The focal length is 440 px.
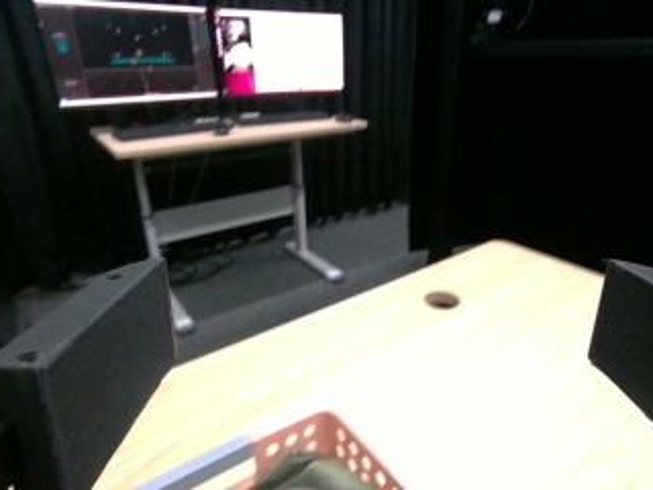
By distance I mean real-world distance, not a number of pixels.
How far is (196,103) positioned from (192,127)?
0.976 ft

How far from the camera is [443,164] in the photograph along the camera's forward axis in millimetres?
1797

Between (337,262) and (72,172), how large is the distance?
4.302 ft

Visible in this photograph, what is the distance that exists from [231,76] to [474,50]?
102.4 cm

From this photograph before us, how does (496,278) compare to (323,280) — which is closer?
(496,278)

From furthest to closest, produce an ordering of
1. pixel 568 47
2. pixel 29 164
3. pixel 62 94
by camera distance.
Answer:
pixel 29 164 → pixel 62 94 → pixel 568 47

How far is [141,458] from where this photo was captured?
1.305 feet

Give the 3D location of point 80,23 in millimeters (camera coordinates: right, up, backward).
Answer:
(-882, 796, -1614)

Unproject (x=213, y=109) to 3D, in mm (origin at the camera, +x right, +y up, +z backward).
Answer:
(-522, 629, -2069)

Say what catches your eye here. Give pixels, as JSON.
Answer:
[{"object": "cloth", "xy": [303, 476]}]

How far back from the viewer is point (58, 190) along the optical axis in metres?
2.008

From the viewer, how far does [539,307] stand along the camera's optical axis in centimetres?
59.6

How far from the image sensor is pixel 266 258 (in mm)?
2416

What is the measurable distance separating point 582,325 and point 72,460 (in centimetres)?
61.5

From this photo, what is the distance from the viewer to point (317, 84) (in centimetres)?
214.9

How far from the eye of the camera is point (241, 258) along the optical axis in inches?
95.53

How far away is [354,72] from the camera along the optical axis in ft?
8.522

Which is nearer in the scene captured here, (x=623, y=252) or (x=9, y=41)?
(x=623, y=252)
